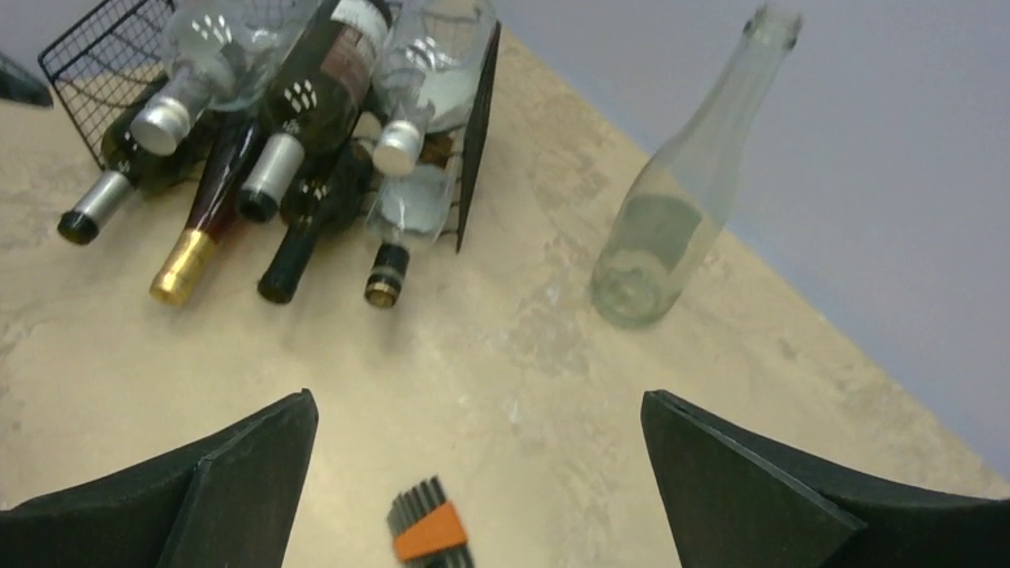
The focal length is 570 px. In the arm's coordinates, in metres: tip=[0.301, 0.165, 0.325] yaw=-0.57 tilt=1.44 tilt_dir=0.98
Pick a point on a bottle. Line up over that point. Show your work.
Bottle: at (670, 219)
Spot straight below the gripper: below the picture
Error right in the picture: about 0.172 m
Error up in the picture: about 0.242 m
Picture right, in the arm's axes = (cos(yaw), sin(yaw)) = (cos(-0.57), sin(-0.57)) = (0.842, -0.540)
Picture up, in the arm's axes = (-sin(yaw), cos(yaw)) = (0.540, 0.842)
Move = error right * picture right + error up * picture up = 0.172 * (0.842, -0.540) + 0.242 * (0.540, 0.842) = (0.276, 0.111) m
Goal = tip + move = (0.301, 0.165) + (0.276, 0.111) = (0.577, 0.276) m
Distance to move = sqrt(0.276^2 + 0.111^2) = 0.297 m
Lined up before moving (within 0.02 m)? 0.297 >= 0.02, so no
